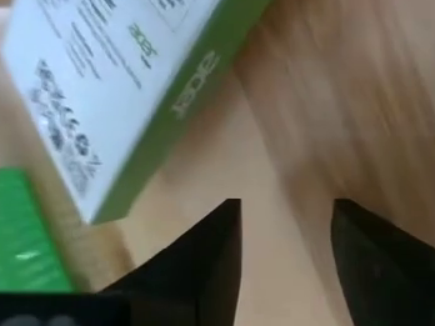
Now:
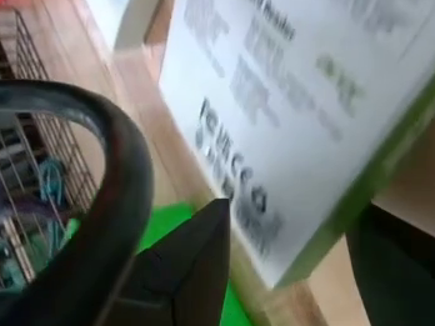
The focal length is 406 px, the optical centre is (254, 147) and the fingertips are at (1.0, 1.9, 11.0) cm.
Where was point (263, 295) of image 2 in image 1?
[79, 232]
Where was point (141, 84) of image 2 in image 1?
out of view
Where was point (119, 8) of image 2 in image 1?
out of view
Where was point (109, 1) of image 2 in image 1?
out of view
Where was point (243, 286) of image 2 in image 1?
[59, 219]
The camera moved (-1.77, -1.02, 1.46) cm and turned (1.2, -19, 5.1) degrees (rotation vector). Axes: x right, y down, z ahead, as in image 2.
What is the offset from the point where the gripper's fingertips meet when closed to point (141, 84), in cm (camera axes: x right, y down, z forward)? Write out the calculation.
Same point in image 1: out of view, so can't triangulate
Depth ≈ 20.8 cm
Right of the camera = (x − centre x) × depth / focal length = (141 − 254) × 20.8 / 406 = -5.8 cm
Down from the camera = (y − centre y) × depth / focal length = (84 − 147) × 20.8 / 406 = -3.2 cm
From the fingertips = (right, down, depth) − fingertips = (-5.8, -3.2, 20.8) − (1.0, 1.9, 11.0) = (-6.8, -5.1, 9.8) cm
Would closing now pinch that exact spot? no
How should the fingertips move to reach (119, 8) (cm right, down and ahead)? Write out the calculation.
Same point in image 1: out of view, so can't triangulate
Depth ≈ 16.8 cm
Right of the camera = (x − centre x) × depth / focal length = (119 − 254) × 16.8 / 406 = -5.6 cm
Down from the camera = (y − centre y) × depth / focal length = (8 − 147) × 16.8 / 406 = -5.8 cm
From the fingertips = (right, down, depth) − fingertips = (-5.6, -5.8, 16.8) − (1.0, 1.9, 11.0) = (-6.6, -7.7, 5.8) cm
Would closing now pinch that exact spot? no
